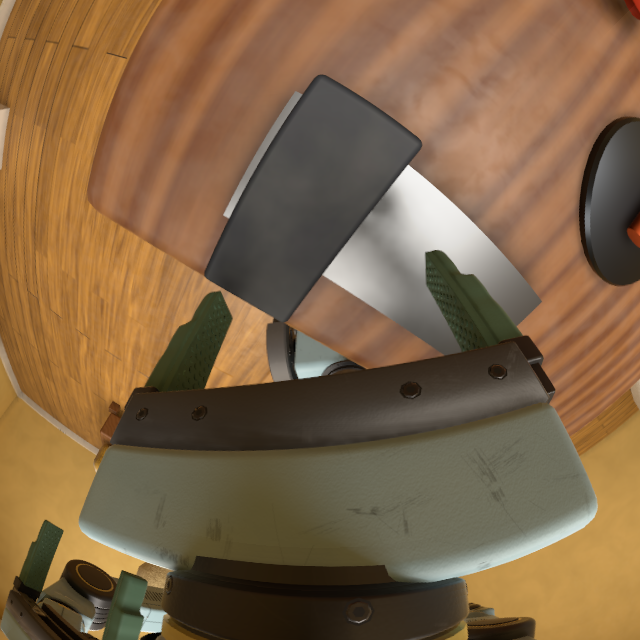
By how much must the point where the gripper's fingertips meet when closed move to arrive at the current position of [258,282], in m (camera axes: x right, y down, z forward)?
(-0.036, -0.003, 0.009)

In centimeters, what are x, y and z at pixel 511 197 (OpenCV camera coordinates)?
(16.7, -10.7, 19.8)

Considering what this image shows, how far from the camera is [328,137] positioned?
0.371 ft

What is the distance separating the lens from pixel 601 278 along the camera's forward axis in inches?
8.39

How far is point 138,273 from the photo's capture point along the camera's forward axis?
118.7cm

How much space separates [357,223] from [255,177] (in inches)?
2.17

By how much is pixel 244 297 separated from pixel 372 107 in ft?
0.405

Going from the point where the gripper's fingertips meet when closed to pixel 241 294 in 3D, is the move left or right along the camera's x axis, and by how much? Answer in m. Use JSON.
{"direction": "left", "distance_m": 0.047}

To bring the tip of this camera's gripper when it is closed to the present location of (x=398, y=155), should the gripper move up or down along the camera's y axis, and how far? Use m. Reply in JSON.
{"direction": "up", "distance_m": 0.057}

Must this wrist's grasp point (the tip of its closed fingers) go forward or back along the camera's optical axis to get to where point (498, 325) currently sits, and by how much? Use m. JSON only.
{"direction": "back", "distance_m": 0.068}

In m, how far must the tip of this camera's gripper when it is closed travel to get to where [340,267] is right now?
0.083

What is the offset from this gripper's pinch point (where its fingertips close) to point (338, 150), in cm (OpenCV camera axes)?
(0.7, -5.9, -3.5)

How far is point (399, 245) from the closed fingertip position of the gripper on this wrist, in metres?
0.095

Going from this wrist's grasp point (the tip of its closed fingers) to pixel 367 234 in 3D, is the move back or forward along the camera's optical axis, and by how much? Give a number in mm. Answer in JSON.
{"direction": "forward", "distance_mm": 60}

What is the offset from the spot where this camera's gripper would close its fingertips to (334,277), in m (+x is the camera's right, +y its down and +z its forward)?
(0.011, -0.017, 0.084)

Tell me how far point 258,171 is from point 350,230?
0.054 metres

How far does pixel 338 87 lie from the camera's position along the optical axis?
9.9 cm

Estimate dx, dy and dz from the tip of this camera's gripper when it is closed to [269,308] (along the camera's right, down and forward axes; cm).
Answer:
(-3.1, 1.1, 1.9)

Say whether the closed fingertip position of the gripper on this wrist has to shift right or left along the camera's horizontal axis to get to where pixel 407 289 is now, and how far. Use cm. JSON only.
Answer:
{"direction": "right", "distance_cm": 7.2}

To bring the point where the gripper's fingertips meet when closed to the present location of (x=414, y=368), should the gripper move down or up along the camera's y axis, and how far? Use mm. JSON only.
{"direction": "down", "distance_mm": 29}
